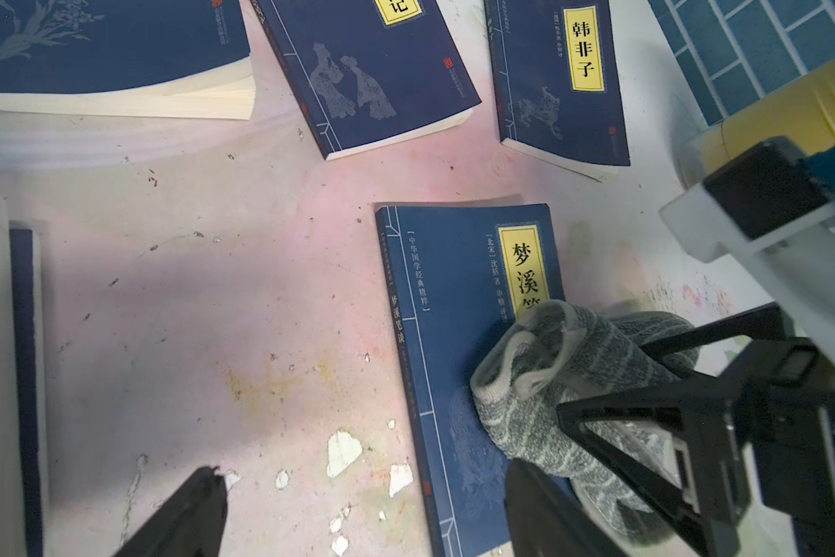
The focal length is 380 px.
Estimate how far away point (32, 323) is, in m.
0.144
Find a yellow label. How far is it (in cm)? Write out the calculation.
Location: (580, 19)
Edge pixels: (579, 7), (588, 91)
Apparent span = sqrt((588 - 579)**2 + (91 - 7)**2) = 84 px
Actual span ~ 8.5 cm
Distance from the camera = focal length * actual span / apparent span = 380 * 8.5 / 84 = 38.5 cm
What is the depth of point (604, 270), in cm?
32.1
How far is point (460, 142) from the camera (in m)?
0.291
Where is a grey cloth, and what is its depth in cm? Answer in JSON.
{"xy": [568, 354], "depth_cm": 20.4}
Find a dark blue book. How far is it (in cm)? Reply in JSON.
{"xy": [472, 263], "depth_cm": 24.5}
